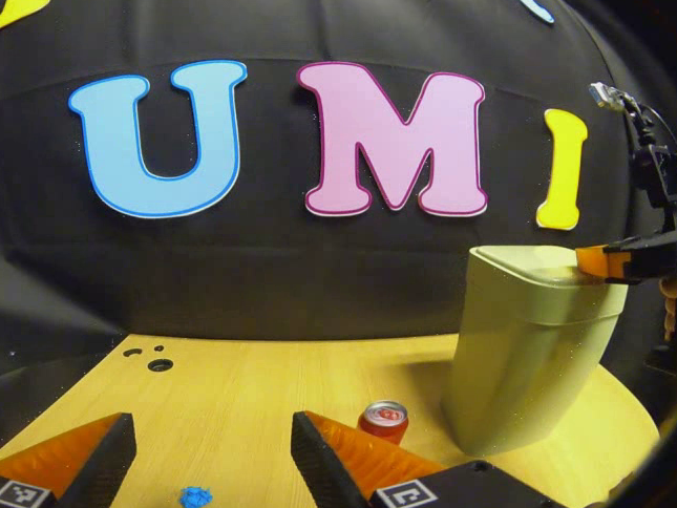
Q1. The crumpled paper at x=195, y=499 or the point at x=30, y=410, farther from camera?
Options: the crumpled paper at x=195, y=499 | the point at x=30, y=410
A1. the point at x=30, y=410

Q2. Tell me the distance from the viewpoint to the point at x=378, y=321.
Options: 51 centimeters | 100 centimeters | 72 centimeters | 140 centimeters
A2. 72 centimeters

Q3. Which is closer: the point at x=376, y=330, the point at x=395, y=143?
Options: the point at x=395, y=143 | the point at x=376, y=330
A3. the point at x=395, y=143

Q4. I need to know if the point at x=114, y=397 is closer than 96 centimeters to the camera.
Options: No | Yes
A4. Yes

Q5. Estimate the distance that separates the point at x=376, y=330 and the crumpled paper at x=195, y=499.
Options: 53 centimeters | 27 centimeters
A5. 53 centimeters

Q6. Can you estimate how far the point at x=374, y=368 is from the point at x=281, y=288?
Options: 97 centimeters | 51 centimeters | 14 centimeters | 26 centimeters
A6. 26 centimeters

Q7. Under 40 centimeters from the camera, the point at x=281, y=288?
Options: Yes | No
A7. No

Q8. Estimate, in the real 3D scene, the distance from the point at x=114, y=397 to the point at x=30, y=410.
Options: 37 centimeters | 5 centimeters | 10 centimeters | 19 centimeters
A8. 37 centimeters

